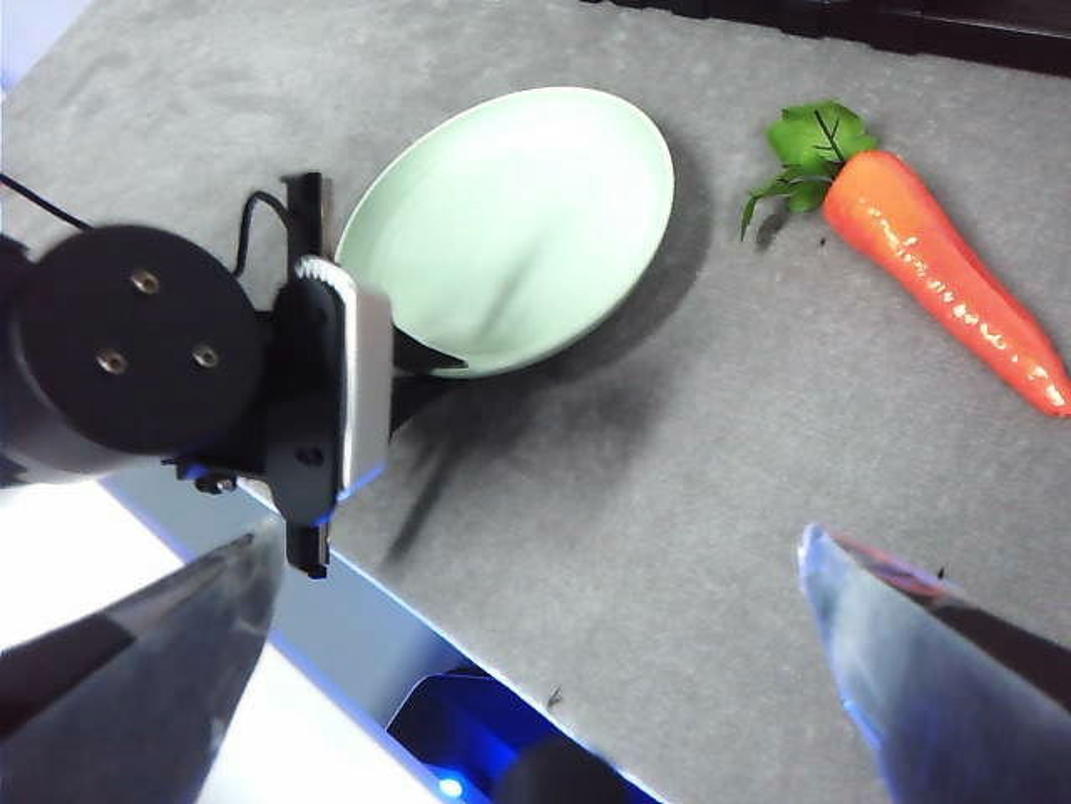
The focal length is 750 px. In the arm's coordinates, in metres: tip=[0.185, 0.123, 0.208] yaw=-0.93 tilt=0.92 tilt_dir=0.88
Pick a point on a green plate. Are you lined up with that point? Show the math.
Green plate: pixel (514, 225)
Going straight down, the gripper lands at: (691, 705)
Gap right in the picture ≈ -0.080 m
Gap up in the picture ≈ 0.264 m
Picture right, in the arm's axes = (cos(yaw), sin(yaw)) = (cos(-0.93), sin(-0.93)) = (0.598, -0.802)
Picture up, in the arm's axes = (-sin(yaw), cos(yaw)) = (0.802, 0.598)
Move = gap right · picture right + gap up · picture up = -0.080 · (0.598, -0.802) + 0.264 · (0.802, 0.598) = (0.164, 0.222) m
New position = tip + move = (0.185, 0.123) + (0.164, 0.222) = (0.349, 0.345) m
Length of the move = √(0.164² + 0.222²) = 0.276 m
Lined up (within 0.02 m)? 0.276 ≥ 0.02, so no
